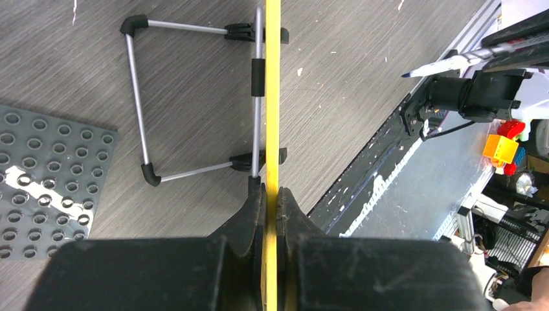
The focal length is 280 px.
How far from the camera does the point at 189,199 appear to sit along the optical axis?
0.324m

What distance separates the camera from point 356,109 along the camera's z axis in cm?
45.0

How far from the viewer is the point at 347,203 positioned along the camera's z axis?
503 mm

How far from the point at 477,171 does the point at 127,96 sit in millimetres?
965

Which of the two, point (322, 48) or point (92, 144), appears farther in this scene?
point (322, 48)

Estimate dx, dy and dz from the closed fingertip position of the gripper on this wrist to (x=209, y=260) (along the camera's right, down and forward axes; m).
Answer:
(-0.005, -0.006, -0.117)

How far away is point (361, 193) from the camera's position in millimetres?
519

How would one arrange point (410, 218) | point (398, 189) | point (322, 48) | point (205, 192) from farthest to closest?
point (410, 218), point (398, 189), point (322, 48), point (205, 192)

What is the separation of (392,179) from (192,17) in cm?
47.2

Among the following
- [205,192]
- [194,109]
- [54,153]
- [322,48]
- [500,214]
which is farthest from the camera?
[500,214]

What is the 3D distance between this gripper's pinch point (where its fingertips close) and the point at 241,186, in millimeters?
217

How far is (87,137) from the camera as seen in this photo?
0.243 m

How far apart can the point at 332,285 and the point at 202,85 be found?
0.294 metres

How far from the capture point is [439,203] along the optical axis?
2.444 feet

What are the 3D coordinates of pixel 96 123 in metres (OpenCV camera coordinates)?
(-0.161, -0.031, 0.251)

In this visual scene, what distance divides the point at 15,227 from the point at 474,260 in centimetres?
119.1

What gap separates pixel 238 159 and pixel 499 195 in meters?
3.859

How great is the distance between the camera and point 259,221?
9.4 centimetres

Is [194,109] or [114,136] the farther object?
[194,109]

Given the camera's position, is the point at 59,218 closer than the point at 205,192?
Yes

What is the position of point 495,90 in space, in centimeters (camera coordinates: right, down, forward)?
(35.6, -10.8, 44.5)

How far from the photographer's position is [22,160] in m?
0.220

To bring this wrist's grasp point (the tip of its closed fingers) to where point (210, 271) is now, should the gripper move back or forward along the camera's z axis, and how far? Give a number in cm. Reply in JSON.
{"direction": "back", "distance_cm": 11.7}

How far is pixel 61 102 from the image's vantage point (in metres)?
0.233

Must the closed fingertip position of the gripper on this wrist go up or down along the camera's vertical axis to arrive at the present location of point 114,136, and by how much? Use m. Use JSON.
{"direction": "up", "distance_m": 0.037}

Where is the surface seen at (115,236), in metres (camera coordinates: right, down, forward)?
(-0.164, 0.081, 0.287)

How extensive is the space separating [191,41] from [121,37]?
6.4cm
